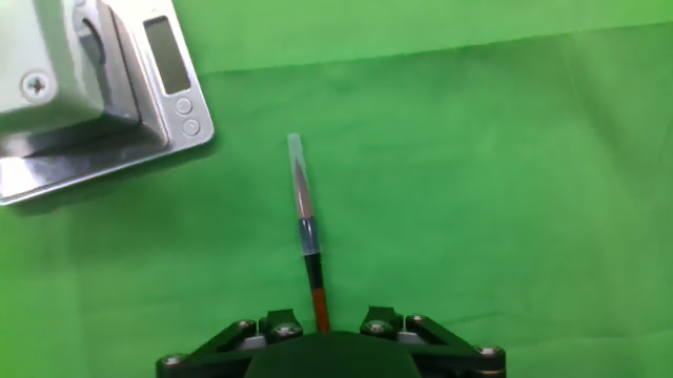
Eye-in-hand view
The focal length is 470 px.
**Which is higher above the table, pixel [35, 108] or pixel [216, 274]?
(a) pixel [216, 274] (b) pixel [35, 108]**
b

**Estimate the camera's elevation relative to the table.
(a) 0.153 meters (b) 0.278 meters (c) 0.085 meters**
b

